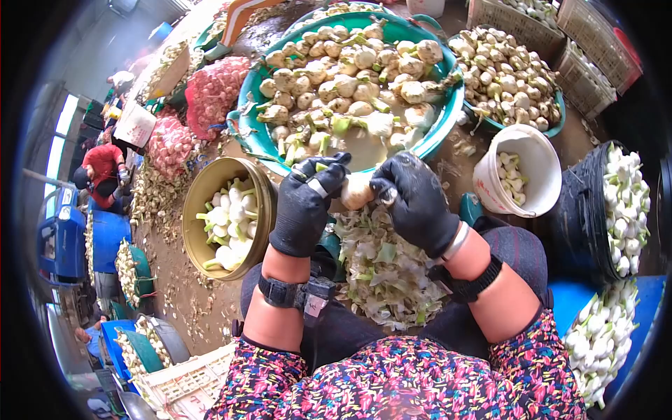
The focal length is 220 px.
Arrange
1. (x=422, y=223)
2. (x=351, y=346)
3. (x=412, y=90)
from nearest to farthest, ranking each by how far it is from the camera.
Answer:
1. (x=422, y=223)
2. (x=351, y=346)
3. (x=412, y=90)

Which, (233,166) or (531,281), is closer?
(531,281)

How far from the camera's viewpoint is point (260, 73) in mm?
494

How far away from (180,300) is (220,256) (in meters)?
0.811

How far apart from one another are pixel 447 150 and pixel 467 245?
598mm

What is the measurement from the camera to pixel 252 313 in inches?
9.89

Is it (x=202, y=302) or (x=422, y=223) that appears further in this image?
(x=202, y=302)

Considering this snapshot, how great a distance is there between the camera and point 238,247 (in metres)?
0.521

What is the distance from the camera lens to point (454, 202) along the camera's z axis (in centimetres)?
67.3

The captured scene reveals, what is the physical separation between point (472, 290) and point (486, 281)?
20mm

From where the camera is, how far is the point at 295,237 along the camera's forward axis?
0.249 meters

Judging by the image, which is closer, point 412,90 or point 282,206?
point 282,206

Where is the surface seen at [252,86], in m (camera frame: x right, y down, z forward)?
(-0.261, -0.337, 0.485)

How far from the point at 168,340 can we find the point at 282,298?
3.820ft

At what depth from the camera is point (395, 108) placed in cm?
43.0

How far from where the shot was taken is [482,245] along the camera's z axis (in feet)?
0.672

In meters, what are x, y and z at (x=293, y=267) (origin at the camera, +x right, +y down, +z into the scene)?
(-0.068, 0.075, 0.262)

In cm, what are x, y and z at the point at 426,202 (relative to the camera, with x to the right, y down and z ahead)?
(7.8, -0.7, 20.4)

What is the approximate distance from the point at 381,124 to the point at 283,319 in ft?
1.264

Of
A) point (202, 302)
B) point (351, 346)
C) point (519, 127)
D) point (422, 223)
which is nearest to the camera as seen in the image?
point (422, 223)

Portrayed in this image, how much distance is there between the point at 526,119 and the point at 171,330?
1.928m

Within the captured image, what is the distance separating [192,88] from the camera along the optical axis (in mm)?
779

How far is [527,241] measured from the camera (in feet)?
0.785
